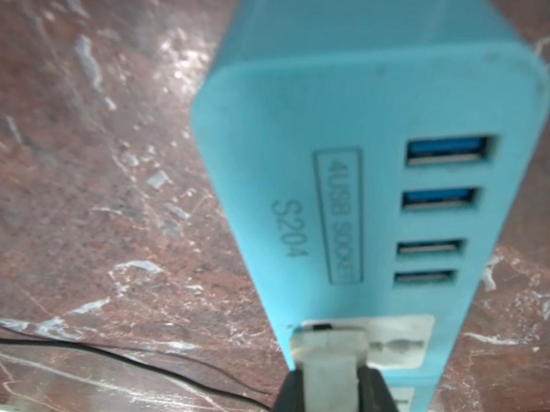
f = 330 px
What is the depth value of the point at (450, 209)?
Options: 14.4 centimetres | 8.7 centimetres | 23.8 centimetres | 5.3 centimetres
5.3 centimetres

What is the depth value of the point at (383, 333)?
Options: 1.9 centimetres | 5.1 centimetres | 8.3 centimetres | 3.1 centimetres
8.3 centimetres

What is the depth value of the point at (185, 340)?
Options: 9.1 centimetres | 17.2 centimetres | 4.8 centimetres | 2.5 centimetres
17.2 centimetres

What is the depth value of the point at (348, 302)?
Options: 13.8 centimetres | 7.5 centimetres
7.5 centimetres

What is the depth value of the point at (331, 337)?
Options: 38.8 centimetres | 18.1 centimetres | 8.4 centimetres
8.4 centimetres

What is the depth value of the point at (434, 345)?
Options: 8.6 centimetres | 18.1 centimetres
8.6 centimetres

